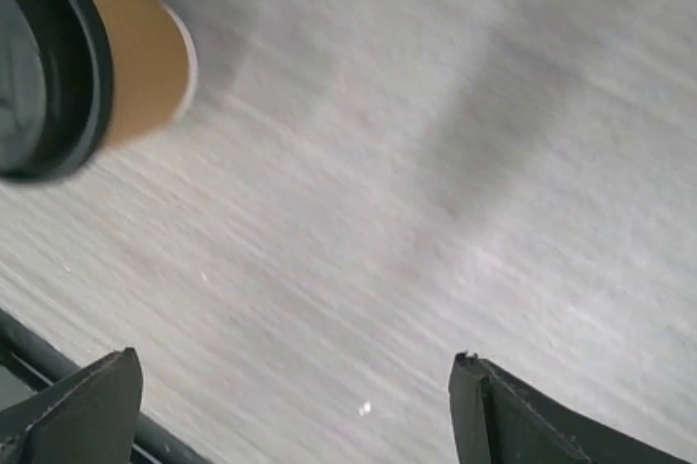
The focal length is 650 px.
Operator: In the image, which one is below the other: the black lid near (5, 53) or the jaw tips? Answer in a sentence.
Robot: In the image, the jaw tips are below the black lid near (5, 53).
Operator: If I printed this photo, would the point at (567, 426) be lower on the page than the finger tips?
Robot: Yes.
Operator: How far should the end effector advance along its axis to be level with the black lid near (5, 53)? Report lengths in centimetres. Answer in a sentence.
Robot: The remaining forward travel before the fingers are even with the black lid near (5, 53) is 12.2 cm.
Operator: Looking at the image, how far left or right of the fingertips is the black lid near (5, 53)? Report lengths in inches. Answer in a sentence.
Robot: For the fingers to line up with the black lid near (5, 53), the hand should shift 4.0 in to the left.
